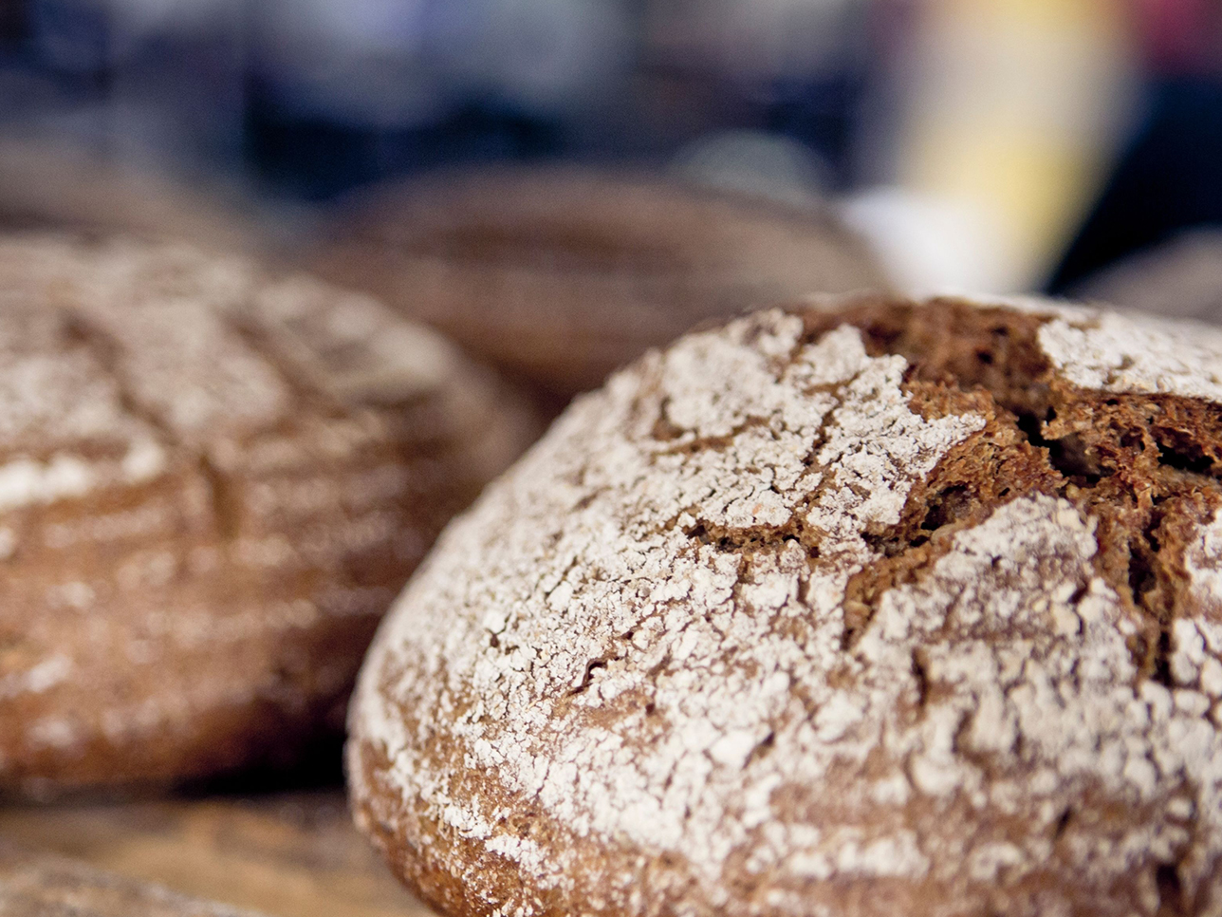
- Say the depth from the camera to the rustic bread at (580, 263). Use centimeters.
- 54.8 centimeters
